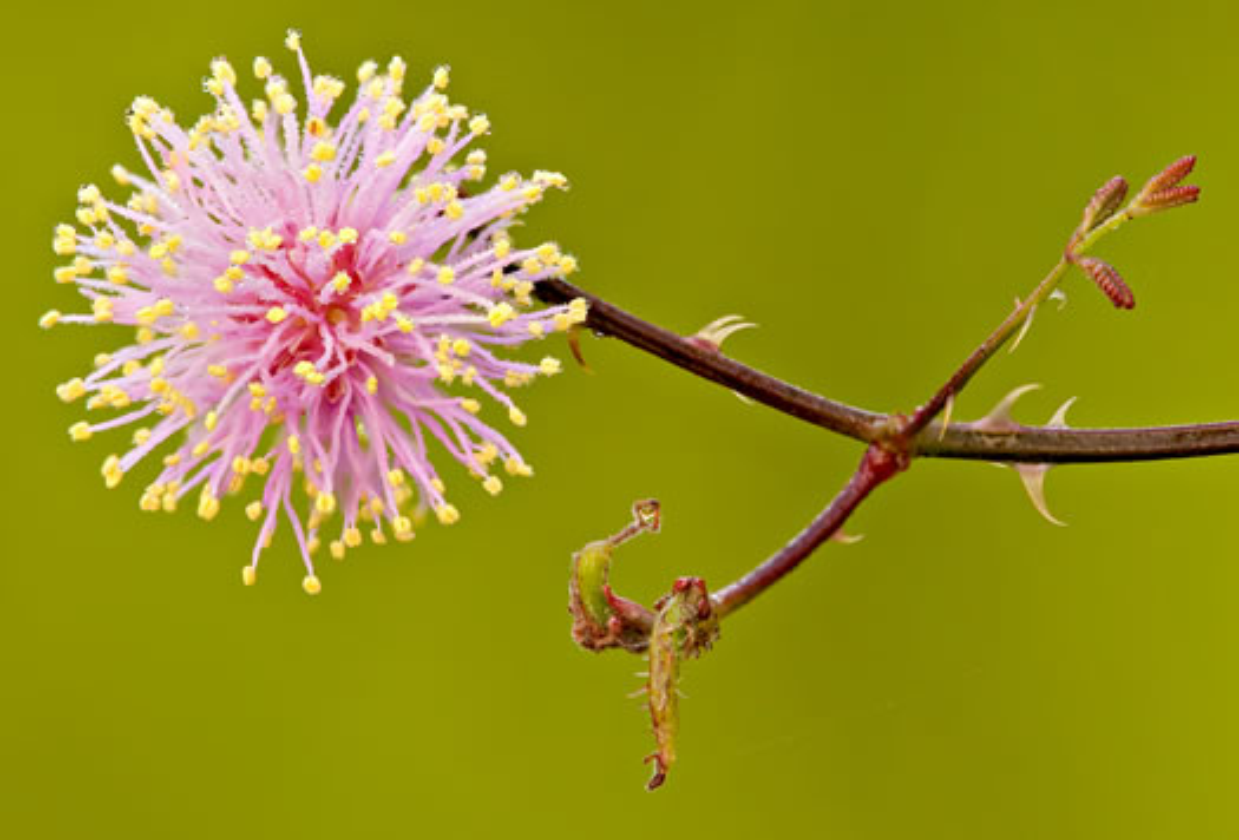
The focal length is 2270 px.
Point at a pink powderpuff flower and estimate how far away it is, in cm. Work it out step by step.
Pixel: (310, 303)
Opposite edges: (41, 322), (584, 303)
Apparent size = √((584 − 41)² + (322 − 303)²) = 543 px
Physical size ≈ 1.9 cm
Distance = focal length × physical size ÷ apparent size = 2270 × 1.9 ÷ 543 = 7.9 cm
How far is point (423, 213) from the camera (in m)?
0.080
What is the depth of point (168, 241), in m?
0.078
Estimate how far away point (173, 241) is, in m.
0.078
